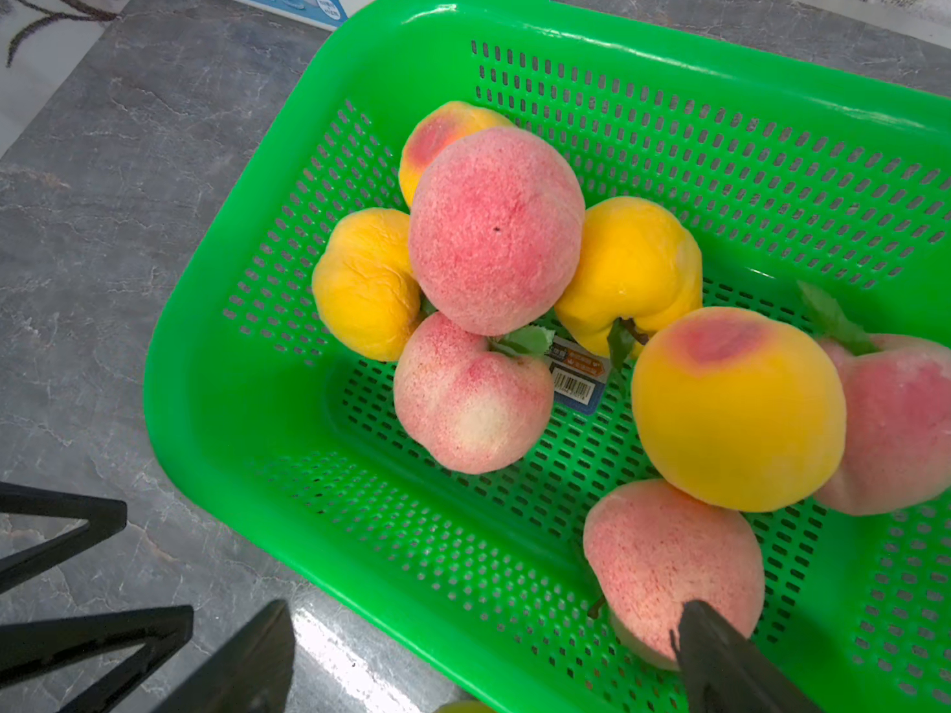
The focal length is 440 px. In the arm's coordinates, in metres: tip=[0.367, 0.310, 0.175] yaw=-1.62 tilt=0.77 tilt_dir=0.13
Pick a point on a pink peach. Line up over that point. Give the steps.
Pink peach: at (669, 565)
Where the gripper would land: (524, 567)
Offset right in the image ≈ 0.060 m
Offset up in the image ≈ 0.007 m
Image right, in the arm's axes = (cos(yaw), sin(yaw)) = (cos(-1.62), sin(-1.62)) = (-0.049, -0.999)
Image up, in the arm's axes = (-sin(yaw), cos(yaw)) = (0.999, -0.049)
Move = offset right · image right + offset up · image up = 0.060 · (-0.049, -0.999) + 0.007 · (0.999, -0.049) = (0.004, -0.060) m
Target = tip + move = (0.367, 0.310) + (0.004, -0.060) = (0.371, 0.250) m
Length of the move = √(0.004² + (-0.060)²) = 0.060 m
Already lined up (within 0.02 m)? 0.060 ≥ 0.02, so no
